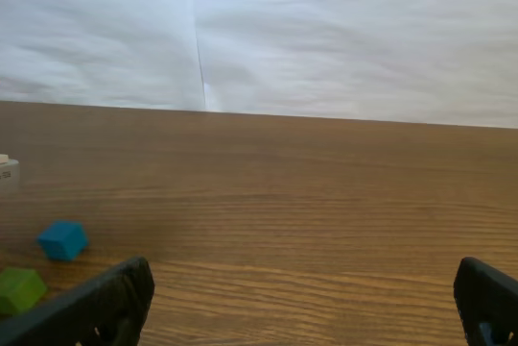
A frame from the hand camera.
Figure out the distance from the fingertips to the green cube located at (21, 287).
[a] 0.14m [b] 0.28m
[b] 0.28m

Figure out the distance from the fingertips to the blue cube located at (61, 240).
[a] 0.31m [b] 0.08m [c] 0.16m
[a] 0.31m

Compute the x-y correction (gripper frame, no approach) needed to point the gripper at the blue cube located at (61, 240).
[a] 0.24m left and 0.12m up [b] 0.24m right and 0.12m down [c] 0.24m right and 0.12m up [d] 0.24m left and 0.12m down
[d] 0.24m left and 0.12m down

